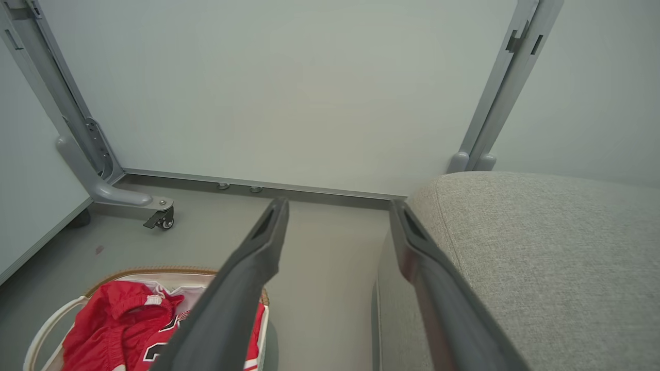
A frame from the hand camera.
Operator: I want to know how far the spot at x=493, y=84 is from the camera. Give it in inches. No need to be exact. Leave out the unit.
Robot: 20
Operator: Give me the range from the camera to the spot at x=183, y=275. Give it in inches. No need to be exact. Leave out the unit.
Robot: 17
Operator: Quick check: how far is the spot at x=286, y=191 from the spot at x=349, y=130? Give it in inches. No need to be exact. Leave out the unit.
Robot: 13
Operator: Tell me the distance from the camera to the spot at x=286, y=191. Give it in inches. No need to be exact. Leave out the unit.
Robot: 32
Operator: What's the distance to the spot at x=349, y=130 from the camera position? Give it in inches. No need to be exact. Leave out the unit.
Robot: 24
